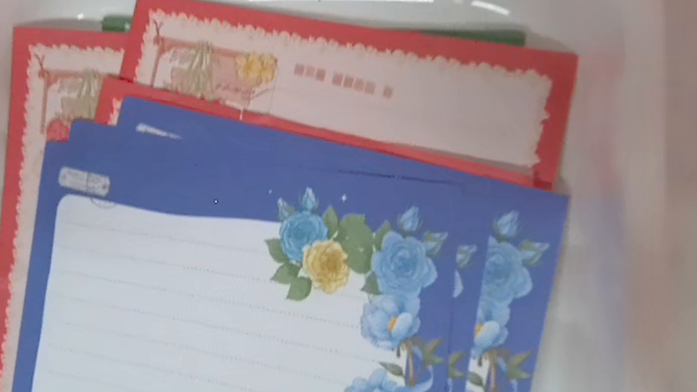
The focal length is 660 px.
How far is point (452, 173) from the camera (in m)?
0.228
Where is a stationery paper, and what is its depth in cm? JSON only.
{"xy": [468, 99], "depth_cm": 22.9}
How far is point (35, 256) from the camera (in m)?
0.288
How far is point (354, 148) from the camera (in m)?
0.242
